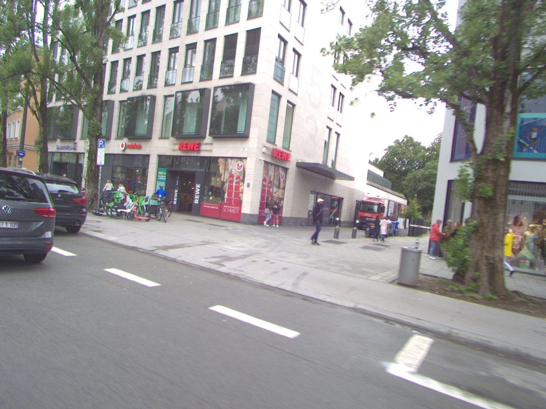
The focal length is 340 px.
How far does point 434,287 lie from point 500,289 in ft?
4.67

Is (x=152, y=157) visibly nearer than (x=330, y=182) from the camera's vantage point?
Yes

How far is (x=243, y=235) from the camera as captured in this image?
14.8 m

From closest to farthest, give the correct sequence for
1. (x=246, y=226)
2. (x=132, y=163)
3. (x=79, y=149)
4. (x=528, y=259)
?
(x=528, y=259), (x=246, y=226), (x=132, y=163), (x=79, y=149)

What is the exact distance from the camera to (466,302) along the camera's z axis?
21.9 feet

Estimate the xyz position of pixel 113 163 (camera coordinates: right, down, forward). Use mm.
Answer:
(-13521, -3315, 29365)

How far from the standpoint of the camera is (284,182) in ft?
77.4

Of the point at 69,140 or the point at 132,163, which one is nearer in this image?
the point at 132,163

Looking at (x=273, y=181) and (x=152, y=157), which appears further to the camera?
(x=152, y=157)

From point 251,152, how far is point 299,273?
13.7 metres

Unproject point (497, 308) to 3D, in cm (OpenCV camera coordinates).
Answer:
(445, 198, 645)

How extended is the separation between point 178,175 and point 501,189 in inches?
829

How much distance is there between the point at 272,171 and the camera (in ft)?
73.1

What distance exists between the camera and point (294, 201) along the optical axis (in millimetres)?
24742

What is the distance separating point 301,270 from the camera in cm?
820

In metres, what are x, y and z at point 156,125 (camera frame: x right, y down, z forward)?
(-8.76, -5.71, 25.98)

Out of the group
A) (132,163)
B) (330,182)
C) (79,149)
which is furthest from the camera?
(79,149)

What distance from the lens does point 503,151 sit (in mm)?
7443

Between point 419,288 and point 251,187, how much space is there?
13.9m

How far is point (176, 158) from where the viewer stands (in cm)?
2453

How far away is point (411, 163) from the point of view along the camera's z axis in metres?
68.4

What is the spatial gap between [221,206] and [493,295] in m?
16.9

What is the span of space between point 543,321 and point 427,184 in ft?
189
